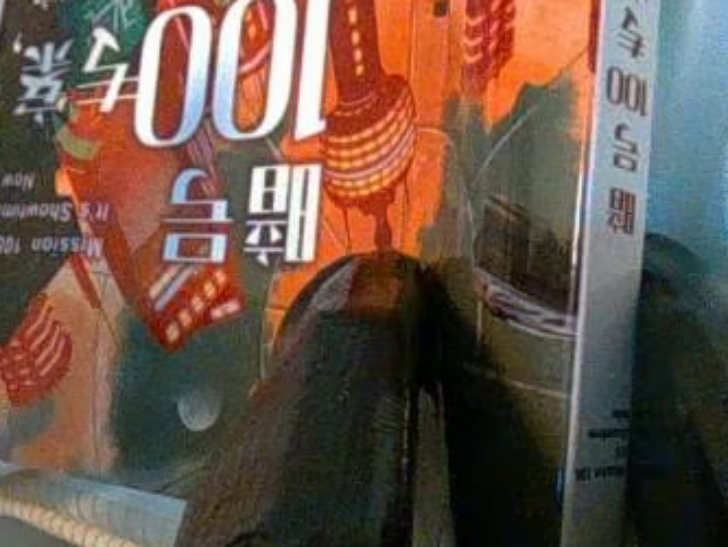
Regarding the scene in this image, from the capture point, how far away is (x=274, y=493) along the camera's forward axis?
65 millimetres

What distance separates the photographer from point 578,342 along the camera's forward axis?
0.079 metres

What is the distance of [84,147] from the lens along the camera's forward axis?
0.152 metres

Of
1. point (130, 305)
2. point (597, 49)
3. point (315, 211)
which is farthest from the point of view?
point (130, 305)

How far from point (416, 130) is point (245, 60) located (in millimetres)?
37

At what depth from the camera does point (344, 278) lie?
0.094 m

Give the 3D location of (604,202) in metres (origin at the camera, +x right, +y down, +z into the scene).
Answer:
(0.022, -0.007, 0.081)

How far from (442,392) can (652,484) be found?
23mm

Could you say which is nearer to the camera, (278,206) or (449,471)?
(449,471)

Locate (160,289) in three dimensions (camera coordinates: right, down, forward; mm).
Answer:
(-31, 2, 138)

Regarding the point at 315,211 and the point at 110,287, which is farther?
the point at 110,287

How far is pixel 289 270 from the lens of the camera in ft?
0.402

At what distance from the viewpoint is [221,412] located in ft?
0.426

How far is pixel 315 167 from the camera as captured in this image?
121 mm

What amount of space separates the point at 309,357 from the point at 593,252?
2.7 centimetres

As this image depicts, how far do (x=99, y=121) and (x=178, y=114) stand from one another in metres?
0.019

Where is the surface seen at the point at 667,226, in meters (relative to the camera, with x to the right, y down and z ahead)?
(0.035, -0.005, 0.099)

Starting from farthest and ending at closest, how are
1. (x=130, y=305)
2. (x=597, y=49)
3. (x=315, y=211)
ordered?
1. (x=130, y=305)
2. (x=315, y=211)
3. (x=597, y=49)

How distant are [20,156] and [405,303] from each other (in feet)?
0.344

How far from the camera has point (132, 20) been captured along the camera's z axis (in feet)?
0.482

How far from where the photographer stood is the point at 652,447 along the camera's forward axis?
76 mm

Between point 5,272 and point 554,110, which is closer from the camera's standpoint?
point 554,110

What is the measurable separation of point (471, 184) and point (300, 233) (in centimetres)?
3.7
